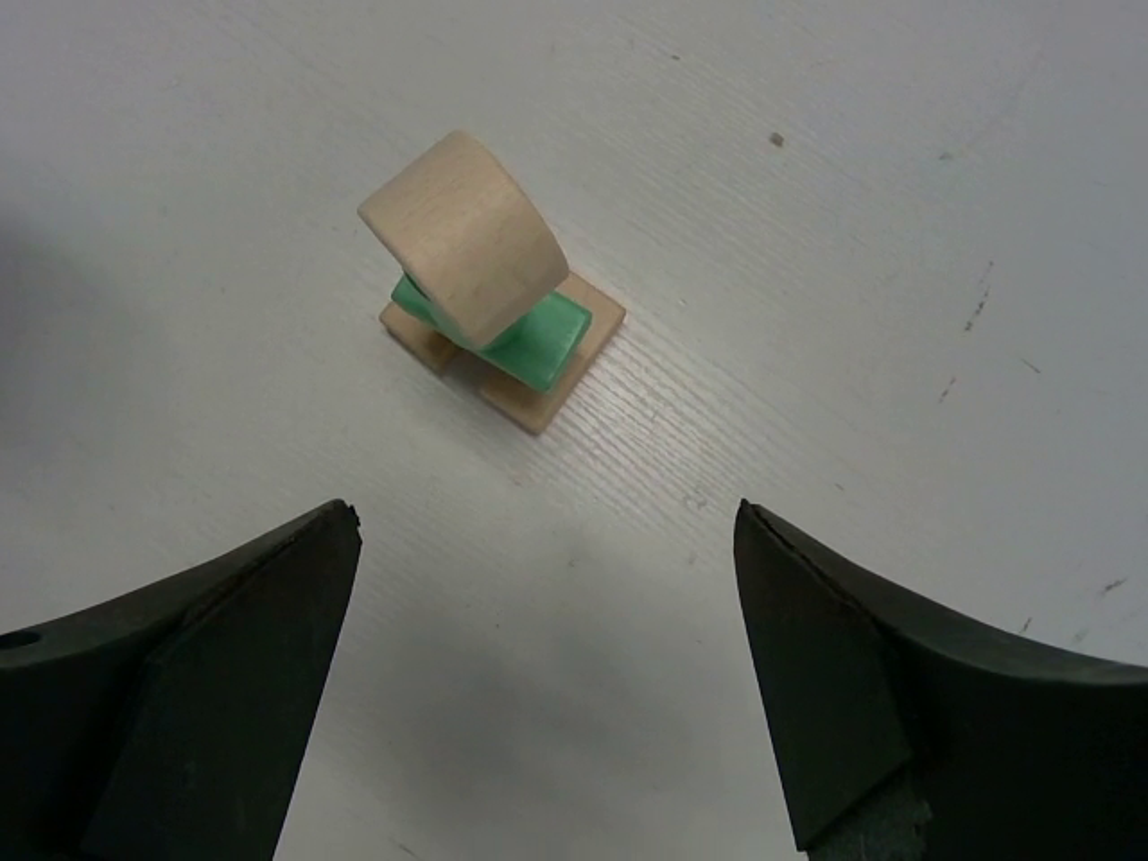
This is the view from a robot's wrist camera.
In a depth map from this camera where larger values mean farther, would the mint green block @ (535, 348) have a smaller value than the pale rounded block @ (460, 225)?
no
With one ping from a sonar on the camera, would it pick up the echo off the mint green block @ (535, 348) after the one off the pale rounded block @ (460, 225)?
yes
